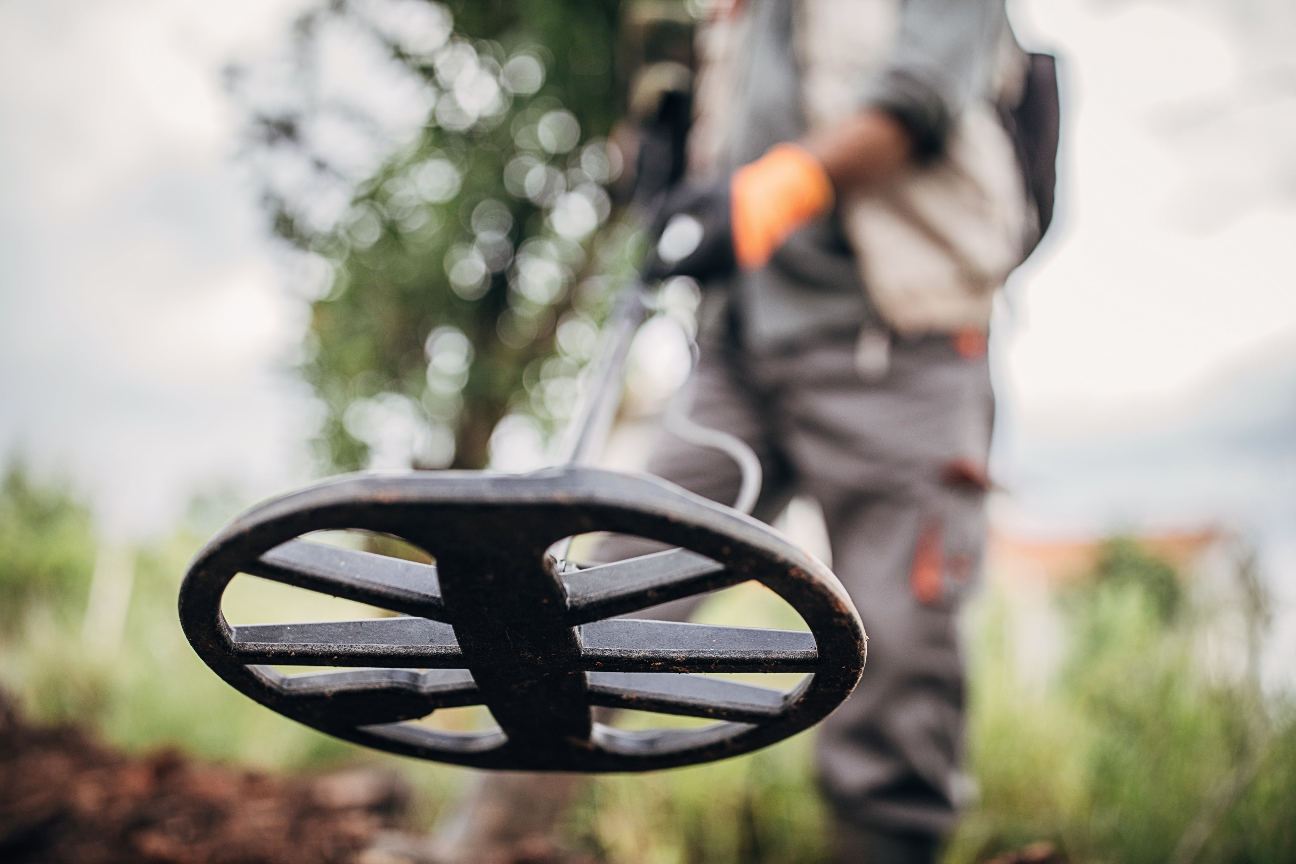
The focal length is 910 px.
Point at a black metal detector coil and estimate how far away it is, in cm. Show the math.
Position in the image: (528, 613)
Endpoints: (180, 592), (859, 634)
Size in the image = √((859 − 180)² + (634 − 592)²) = 680 px
Actual size ≈ 33.3 cm
Depth = focal length × actual size ÷ size in the image = 910 × 33.3 ÷ 680 = 44.6 cm
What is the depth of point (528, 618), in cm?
42.3
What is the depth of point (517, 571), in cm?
40.2
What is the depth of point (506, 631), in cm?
43.2
